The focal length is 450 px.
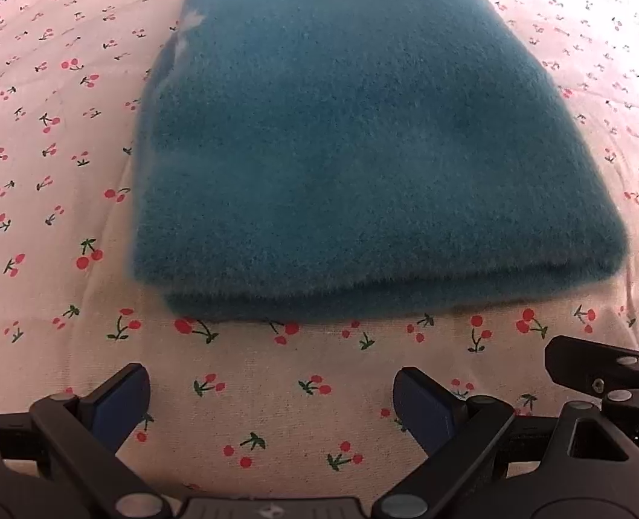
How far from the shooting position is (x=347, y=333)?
18.7cm

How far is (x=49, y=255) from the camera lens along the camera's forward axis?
18.6 cm

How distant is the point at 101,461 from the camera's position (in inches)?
2.52

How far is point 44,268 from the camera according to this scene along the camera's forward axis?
182 mm

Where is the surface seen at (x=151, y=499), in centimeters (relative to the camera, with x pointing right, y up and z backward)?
(-2.4, -3.6, -5.7)

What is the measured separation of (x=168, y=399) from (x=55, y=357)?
53 millimetres

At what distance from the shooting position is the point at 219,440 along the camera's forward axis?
14.7cm

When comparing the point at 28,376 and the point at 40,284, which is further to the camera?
the point at 40,284

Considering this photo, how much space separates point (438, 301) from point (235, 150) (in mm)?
100

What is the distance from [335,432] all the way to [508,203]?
106 millimetres

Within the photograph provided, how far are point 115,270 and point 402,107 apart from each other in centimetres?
14.3

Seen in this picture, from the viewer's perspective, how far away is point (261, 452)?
147 mm

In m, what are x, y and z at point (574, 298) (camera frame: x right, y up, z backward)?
(0.132, -0.019, -0.205)

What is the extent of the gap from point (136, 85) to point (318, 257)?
7.80 inches

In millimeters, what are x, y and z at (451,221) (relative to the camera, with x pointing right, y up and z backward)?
(47, 13, -154)

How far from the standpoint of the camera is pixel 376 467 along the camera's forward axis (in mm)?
147

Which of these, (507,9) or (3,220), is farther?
(507,9)

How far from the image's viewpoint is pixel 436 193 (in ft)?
0.524

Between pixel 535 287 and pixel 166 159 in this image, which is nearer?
pixel 166 159

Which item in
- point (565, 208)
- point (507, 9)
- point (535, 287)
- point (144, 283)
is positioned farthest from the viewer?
point (507, 9)

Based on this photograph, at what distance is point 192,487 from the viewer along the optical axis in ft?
0.451

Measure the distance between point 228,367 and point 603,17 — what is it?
20.68 inches

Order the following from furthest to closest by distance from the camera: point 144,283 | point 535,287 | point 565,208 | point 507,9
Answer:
point 507,9 → point 535,287 → point 565,208 → point 144,283
